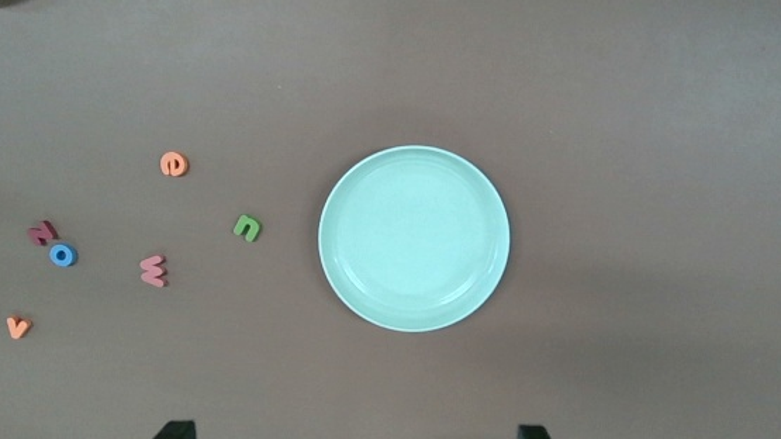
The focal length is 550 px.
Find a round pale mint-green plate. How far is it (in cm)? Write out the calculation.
Pixel: (414, 225)
Opposite edges: (318, 239), (508, 239)
Span in pixels = 508 - 318 = 190 px
Physical span ~ 19.7 cm
Distance from the camera = focal length * physical span / span in pixels = 550 * 19.7 / 190 = 57.0 cm
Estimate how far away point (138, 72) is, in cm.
55.6
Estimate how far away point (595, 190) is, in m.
0.572
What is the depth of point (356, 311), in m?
0.585
